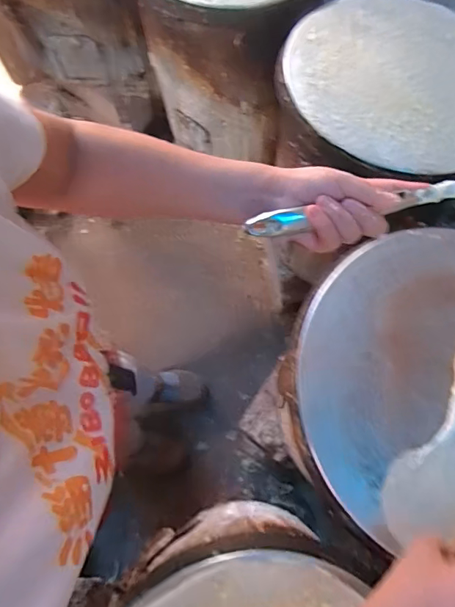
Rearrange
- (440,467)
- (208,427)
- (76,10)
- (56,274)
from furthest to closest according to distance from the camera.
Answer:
1. (208,427)
2. (76,10)
3. (440,467)
4. (56,274)

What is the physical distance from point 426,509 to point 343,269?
0.887ft

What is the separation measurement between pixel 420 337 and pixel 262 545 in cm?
26.9

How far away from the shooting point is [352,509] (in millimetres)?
483

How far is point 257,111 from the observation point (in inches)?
36.41

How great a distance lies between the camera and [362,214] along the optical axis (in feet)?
1.218

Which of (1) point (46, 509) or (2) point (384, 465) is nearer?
(1) point (46, 509)

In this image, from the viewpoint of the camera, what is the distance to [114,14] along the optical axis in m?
0.981

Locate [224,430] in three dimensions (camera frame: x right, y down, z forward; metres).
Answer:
(0.006, 0.337, 1.325)

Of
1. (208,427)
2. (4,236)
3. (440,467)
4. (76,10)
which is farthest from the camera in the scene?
(208,427)

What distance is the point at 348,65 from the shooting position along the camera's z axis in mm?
616

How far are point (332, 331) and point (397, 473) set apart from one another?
161 mm

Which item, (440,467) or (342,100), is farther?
(342,100)

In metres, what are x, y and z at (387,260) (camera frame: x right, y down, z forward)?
(0.207, -0.056, 0.547)

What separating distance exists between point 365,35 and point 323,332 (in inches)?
19.36

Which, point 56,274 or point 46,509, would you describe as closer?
point 46,509

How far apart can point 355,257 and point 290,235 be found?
197 mm

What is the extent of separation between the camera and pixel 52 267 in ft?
1.119

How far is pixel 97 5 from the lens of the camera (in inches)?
38.00

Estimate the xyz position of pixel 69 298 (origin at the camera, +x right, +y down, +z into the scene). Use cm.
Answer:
(-11.5, -0.8, 36.0)

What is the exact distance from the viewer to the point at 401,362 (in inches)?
19.67

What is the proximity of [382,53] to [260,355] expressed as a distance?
94.1 cm

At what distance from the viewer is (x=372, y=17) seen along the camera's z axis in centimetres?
65.4
